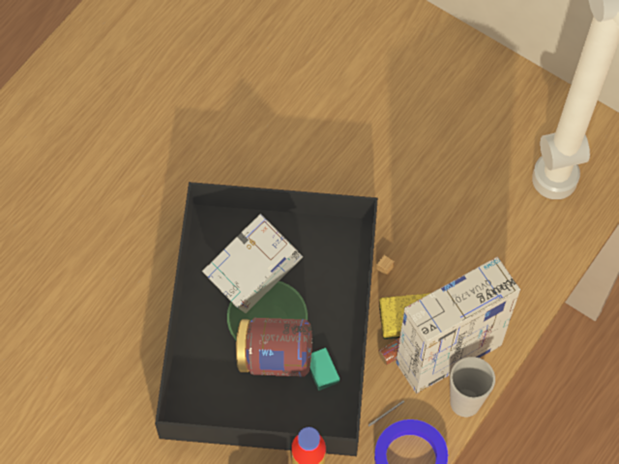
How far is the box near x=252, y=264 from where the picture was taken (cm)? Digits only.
229
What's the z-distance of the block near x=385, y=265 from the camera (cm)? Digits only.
239
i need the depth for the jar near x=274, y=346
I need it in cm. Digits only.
223
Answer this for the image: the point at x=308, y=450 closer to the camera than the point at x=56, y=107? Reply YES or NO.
YES
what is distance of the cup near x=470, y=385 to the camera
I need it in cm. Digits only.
231
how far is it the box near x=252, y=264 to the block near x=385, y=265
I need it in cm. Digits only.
23
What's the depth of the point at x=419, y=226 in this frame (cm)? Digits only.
245
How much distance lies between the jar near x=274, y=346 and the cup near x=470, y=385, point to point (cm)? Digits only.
32
